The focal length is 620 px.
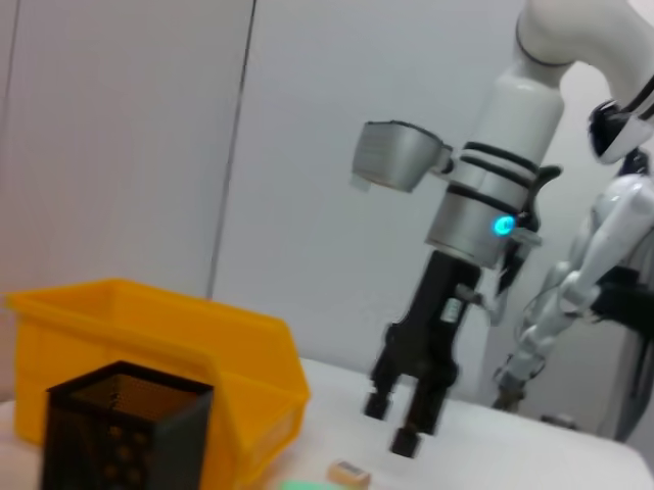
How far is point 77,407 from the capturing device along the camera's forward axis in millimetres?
340

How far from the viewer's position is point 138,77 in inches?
26.35

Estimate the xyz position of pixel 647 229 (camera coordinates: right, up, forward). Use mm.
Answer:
(946, 54, 1817)

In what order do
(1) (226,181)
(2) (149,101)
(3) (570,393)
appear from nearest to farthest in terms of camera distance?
1. (2) (149,101)
2. (1) (226,181)
3. (3) (570,393)

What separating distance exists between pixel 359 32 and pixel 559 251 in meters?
1.855

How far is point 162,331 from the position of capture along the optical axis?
583mm

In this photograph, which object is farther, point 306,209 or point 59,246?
point 306,209

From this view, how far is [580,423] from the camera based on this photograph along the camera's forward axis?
240.3cm

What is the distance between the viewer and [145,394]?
407mm

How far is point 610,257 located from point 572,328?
25.68 inches

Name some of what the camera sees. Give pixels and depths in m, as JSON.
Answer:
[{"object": "eraser", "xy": [349, 473], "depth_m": 0.526}]

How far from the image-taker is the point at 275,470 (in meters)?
0.534

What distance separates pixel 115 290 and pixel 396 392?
0.385m

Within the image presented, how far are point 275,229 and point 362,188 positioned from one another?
0.460 feet

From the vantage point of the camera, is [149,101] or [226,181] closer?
[149,101]

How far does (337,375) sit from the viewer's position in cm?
82.5

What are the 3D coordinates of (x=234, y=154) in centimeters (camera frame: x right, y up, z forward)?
(-12.5, 13.7, 91.0)

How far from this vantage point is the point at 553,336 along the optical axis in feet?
6.356
